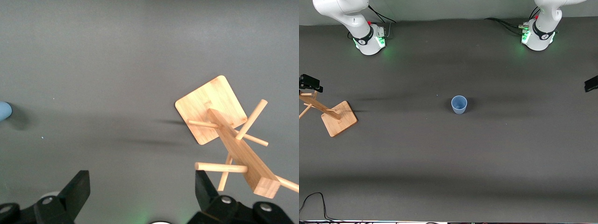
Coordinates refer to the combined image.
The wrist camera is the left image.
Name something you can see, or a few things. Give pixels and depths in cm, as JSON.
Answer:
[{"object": "rack", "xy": [224, 124], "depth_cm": 39.1}, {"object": "cup", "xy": [4, 111], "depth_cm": 57.6}]

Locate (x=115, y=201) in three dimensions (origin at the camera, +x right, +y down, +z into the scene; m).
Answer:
(-0.131, 0.325, 0.657)

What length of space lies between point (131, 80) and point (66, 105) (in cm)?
23.4

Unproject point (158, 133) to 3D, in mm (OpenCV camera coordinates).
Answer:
(26, 67, 573)

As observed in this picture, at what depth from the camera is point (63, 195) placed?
11.5cm

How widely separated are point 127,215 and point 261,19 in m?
0.76

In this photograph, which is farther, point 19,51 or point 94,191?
point 94,191

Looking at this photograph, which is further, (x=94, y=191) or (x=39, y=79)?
(x=94, y=191)

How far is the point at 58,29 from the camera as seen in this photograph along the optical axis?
527 mm

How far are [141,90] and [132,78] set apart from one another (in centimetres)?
4.5

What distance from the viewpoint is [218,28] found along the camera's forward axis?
0.48m

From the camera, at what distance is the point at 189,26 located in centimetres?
48.8

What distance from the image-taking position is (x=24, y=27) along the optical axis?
1.760ft

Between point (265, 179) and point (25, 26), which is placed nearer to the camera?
point (265, 179)

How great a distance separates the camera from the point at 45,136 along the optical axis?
0.62 m

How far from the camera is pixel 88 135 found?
23.74 inches

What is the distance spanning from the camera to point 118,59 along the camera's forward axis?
1.739ft

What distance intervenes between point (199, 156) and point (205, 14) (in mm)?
416
